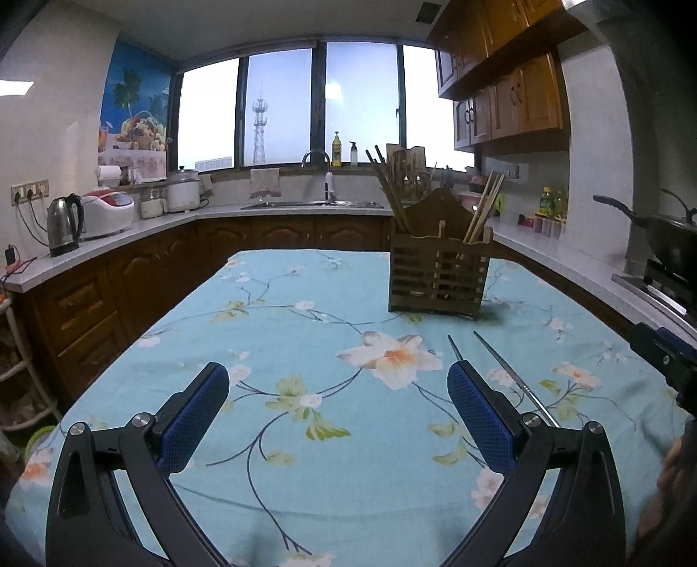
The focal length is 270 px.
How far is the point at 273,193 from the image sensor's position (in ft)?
6.028

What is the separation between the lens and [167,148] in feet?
5.925

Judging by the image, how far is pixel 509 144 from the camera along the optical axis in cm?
113.6

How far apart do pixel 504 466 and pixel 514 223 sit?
4.856ft

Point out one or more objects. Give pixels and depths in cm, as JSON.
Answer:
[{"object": "table", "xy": [305, 331], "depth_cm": 33.6}, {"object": "metal chopsticks", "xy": [515, 378], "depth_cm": 23.3}]

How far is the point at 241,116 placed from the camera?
1790mm

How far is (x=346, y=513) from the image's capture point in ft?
0.405

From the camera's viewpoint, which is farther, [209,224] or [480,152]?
[480,152]

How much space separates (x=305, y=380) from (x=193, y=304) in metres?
0.260

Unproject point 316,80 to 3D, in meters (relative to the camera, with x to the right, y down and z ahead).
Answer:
(-0.156, -1.648, 1.682)

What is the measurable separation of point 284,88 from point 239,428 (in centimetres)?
232.5

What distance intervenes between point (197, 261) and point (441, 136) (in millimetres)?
1982

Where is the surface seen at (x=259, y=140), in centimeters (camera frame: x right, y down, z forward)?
(-60.7, -117.3, 187.1)

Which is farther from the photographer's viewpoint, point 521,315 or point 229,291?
point 229,291

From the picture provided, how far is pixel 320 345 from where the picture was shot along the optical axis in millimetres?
309

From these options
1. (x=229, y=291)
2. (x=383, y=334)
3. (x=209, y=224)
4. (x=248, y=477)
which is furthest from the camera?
(x=209, y=224)

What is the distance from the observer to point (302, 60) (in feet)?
5.318

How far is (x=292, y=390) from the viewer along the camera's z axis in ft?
0.774
